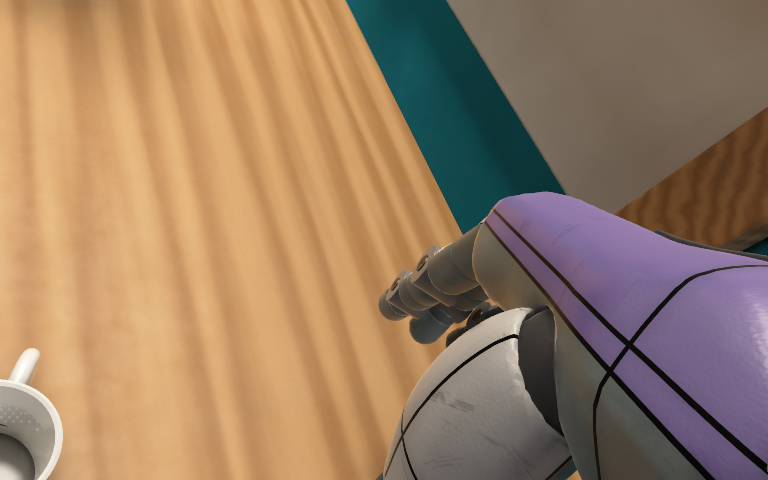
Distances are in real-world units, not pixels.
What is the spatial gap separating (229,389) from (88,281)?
162mm

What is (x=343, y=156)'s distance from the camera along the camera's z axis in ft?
2.619

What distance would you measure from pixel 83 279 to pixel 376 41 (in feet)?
5.967

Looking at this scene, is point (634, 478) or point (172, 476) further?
point (172, 476)

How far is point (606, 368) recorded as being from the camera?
68mm

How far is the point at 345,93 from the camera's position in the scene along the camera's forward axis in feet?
2.951

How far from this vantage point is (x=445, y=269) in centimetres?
16.4

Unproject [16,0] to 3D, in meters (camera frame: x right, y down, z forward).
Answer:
(-0.428, -0.279, 0.616)

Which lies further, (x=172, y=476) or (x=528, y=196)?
(x=172, y=476)

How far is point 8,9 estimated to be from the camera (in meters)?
0.603

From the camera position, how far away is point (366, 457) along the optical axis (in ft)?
1.770

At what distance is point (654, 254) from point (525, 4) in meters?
1.380

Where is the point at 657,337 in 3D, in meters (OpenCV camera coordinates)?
(0.034, 0.012, 0.065)

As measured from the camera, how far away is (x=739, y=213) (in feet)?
2.785

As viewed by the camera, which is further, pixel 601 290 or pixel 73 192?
pixel 73 192

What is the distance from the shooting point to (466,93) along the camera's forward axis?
68.35 inches

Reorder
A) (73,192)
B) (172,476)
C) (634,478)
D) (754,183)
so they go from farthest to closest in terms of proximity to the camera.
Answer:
(754,183), (73,192), (172,476), (634,478)

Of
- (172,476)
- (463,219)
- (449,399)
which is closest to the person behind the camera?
(449,399)

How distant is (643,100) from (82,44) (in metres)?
0.998

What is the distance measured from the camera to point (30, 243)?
472 millimetres

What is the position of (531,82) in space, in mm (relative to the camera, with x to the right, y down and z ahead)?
(357, -382, 1281)

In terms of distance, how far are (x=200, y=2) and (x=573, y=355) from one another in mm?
888

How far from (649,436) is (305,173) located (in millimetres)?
693
